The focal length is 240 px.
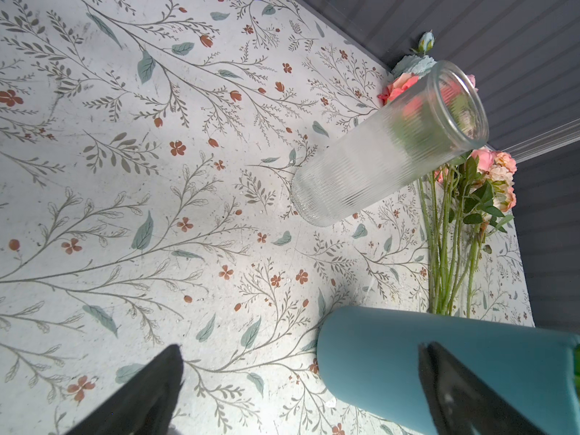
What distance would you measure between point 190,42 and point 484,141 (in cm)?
33.4

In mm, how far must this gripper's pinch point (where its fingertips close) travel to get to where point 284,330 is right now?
195

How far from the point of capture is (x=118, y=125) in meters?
0.25

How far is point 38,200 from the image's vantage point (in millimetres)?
210

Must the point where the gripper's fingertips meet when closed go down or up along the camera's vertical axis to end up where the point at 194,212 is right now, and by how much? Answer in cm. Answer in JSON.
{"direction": "up", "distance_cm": 5.5}

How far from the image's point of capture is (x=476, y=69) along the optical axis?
524 mm

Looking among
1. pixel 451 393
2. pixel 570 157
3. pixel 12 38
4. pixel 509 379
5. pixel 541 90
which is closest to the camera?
pixel 451 393

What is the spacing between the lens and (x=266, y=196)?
0.31 metres

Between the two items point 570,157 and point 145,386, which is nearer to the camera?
point 145,386

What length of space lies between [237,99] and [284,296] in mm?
239

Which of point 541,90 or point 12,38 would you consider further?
point 541,90

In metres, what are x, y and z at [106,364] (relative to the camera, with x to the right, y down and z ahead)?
(-0.147, 0.110, 0.204)

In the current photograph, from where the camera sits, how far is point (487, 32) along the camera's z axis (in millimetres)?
458

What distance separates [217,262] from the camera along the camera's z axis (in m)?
0.26

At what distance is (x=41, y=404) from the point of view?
0.18m

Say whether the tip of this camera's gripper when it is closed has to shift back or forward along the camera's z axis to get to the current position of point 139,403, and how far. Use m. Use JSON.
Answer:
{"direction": "back", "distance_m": 0.021}

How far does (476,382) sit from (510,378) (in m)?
0.11

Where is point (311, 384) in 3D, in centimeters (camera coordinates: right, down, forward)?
(2.6, 17.7, 27.6)

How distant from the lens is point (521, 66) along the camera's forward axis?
19.82 inches

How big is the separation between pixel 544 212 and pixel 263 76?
0.81 metres

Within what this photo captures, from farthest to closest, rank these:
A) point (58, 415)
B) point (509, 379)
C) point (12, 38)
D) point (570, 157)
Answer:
1. point (570, 157)
2. point (12, 38)
3. point (58, 415)
4. point (509, 379)

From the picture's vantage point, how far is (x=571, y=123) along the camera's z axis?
0.60 m

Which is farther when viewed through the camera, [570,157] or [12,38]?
[570,157]

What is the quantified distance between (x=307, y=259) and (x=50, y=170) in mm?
260

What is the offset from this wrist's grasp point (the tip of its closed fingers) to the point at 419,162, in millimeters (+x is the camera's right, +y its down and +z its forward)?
(102, -93, 100)

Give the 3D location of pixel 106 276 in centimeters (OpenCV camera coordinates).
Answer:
(-15.6, 4.7, 21.8)

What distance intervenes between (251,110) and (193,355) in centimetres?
27.2
